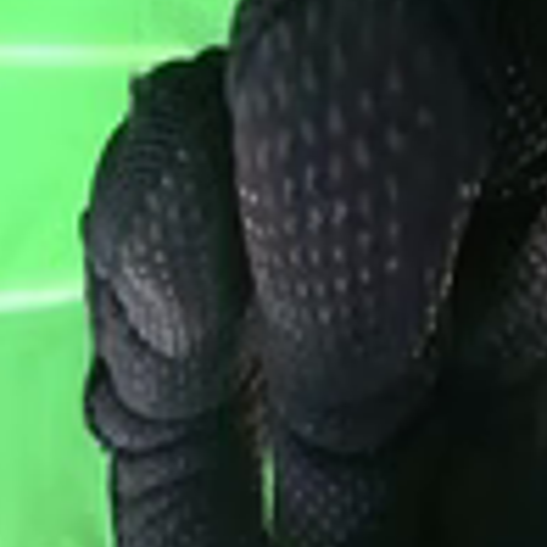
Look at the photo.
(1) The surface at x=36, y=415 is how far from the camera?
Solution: 113.0 centimeters
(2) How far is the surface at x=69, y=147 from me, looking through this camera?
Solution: 103.6 centimeters
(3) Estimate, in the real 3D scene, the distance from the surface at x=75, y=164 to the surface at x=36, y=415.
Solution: 25.1 centimeters
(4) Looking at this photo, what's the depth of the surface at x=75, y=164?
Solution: 104.3 centimeters
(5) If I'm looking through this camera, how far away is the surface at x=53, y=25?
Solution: 98.9 centimeters
